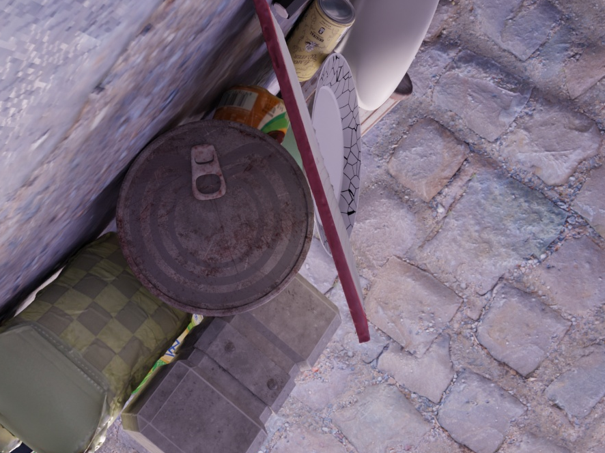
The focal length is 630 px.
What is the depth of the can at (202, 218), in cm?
43.0
